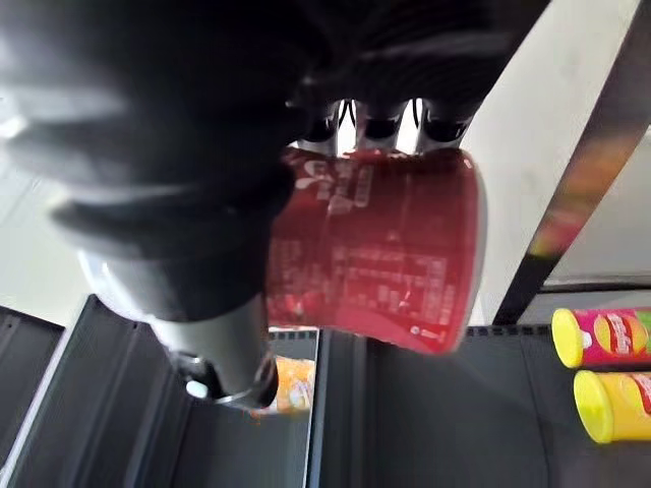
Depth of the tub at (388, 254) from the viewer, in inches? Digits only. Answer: 3.5
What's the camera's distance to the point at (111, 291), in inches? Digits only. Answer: 2.6
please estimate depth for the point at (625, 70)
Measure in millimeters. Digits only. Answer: 193
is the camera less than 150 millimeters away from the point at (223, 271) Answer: yes
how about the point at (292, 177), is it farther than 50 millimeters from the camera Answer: yes
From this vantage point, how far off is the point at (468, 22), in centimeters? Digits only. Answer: 6.1
